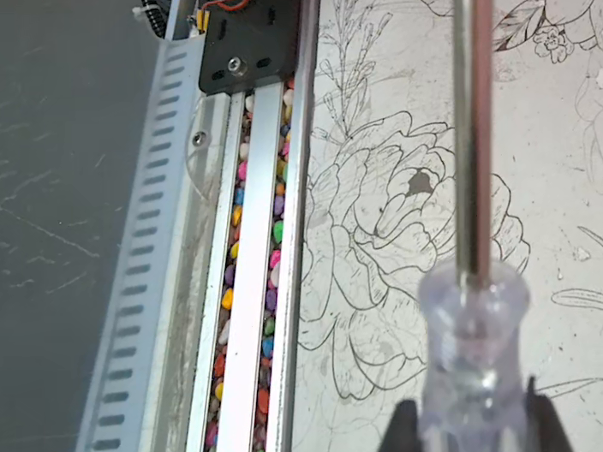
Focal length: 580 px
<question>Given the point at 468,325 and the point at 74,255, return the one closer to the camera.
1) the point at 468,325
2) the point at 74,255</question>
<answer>1</answer>
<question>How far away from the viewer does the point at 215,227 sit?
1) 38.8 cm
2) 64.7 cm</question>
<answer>1</answer>
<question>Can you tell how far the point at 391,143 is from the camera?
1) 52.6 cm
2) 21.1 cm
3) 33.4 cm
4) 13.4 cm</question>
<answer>3</answer>
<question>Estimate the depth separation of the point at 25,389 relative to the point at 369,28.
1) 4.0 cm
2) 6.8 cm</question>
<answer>2</answer>
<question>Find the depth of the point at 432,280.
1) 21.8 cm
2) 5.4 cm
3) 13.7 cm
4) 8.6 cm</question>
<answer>4</answer>
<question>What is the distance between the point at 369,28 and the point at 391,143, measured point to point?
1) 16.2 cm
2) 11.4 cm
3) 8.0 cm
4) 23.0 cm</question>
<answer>3</answer>
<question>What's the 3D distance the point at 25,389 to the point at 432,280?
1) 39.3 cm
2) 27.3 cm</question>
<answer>1</answer>
